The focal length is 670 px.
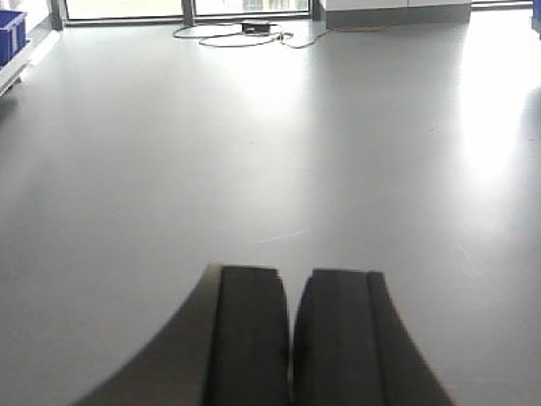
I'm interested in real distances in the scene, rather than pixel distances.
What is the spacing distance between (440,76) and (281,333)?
3.147m

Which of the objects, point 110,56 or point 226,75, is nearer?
point 226,75

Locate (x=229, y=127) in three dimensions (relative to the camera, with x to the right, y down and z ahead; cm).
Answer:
(-16.2, -29.8, 262.9)

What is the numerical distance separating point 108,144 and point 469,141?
1.345 metres

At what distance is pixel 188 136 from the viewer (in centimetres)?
257.2

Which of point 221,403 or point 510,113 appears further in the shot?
point 510,113

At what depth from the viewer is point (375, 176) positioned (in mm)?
2182

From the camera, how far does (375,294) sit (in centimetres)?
11.9

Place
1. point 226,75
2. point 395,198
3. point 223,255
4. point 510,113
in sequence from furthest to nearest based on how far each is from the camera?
1. point 226,75
2. point 510,113
3. point 395,198
4. point 223,255

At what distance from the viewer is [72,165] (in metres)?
2.362

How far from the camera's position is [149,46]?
3794 mm

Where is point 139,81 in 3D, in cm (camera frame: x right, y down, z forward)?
(-63.1, -58.8, 321.3)

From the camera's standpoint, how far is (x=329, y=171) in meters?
2.239

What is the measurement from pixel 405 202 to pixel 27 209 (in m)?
1.160

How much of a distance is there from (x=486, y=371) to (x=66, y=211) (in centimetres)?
129.7

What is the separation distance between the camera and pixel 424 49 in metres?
3.537

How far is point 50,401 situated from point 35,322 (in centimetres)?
27.6

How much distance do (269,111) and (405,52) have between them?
110.2 cm

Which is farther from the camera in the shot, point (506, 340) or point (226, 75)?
point (226, 75)

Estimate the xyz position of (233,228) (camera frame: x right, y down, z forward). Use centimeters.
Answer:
(-10.6, 7.1, 192.5)

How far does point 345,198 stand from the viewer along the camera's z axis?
2.061m

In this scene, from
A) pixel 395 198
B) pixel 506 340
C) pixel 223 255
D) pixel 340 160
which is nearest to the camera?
pixel 506 340

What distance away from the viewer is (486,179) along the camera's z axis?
7.011 ft
